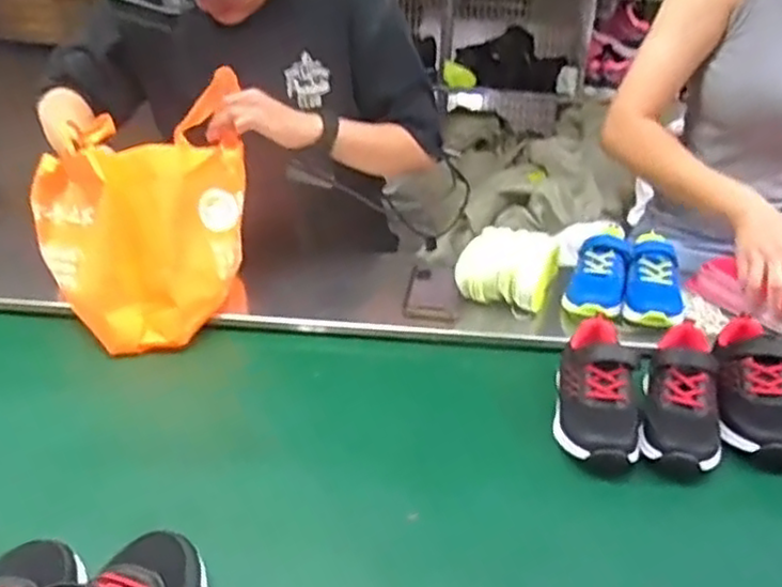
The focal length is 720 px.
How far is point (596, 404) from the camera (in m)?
0.763
